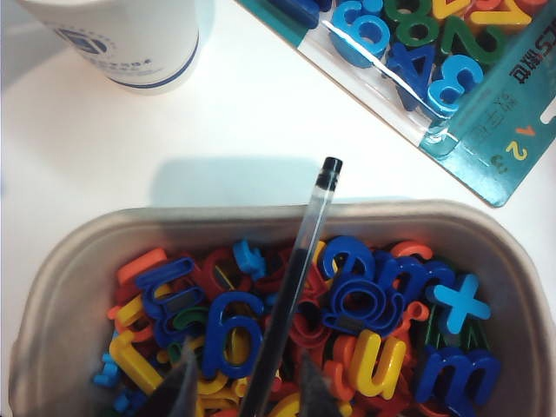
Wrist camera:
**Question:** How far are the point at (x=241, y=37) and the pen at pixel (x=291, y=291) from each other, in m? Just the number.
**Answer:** 0.141

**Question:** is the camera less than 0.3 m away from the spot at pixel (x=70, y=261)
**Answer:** yes

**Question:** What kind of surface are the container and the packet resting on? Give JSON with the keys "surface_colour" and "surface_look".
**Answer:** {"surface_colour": "white", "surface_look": "plain and smooth"}

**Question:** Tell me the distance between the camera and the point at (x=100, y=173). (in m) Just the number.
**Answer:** 0.196

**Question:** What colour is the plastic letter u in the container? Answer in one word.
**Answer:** Yellow

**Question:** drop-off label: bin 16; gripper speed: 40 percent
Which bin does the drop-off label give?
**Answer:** Bin 16

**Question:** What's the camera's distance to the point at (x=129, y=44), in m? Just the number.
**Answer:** 0.149

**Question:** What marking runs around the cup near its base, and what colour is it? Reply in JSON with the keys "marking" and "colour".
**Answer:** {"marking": "stripe", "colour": "blue"}

